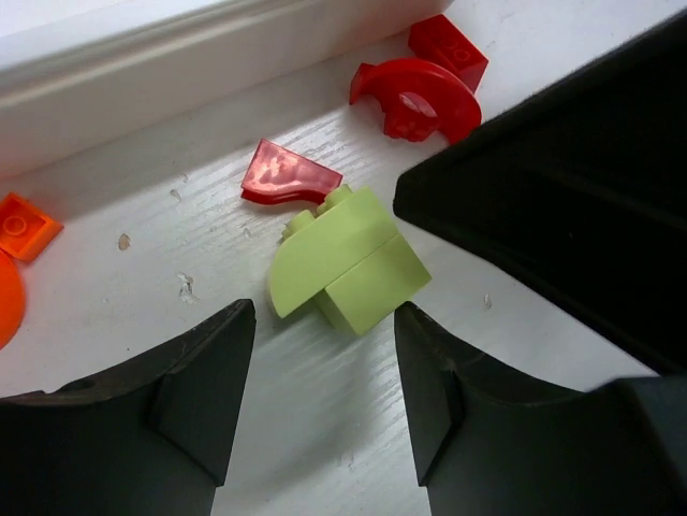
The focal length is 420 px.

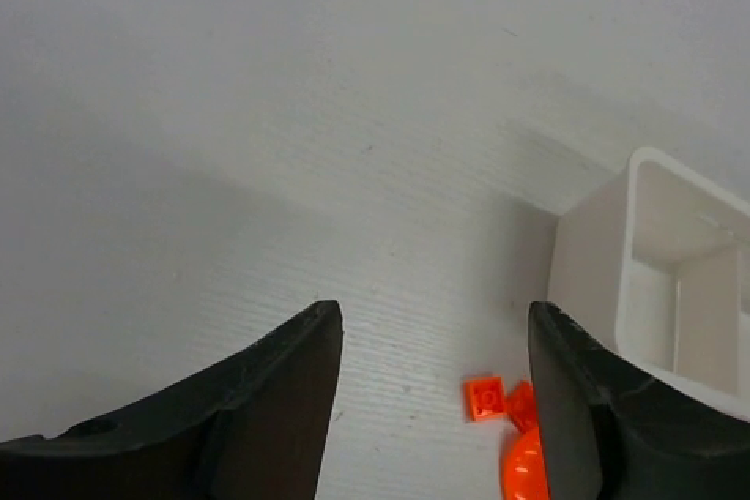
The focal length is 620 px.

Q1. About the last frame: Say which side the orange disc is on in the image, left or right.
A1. right

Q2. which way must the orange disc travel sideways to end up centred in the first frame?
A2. right

